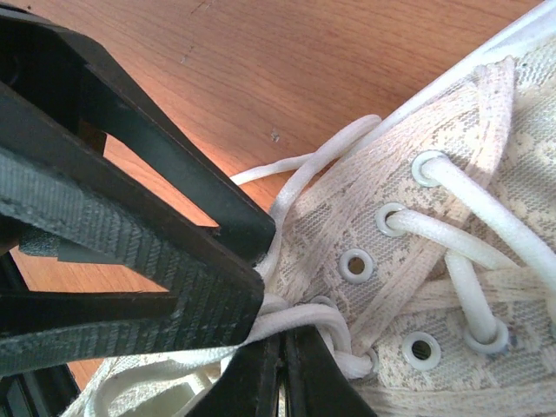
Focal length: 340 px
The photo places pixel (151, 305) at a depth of 6.9 cm.
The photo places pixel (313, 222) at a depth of 9.4 cm.
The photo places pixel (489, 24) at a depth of 12.4 cm.
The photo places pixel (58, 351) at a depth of 6.3 cm.
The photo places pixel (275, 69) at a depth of 17.2 cm.
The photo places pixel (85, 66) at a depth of 8.4 cm.
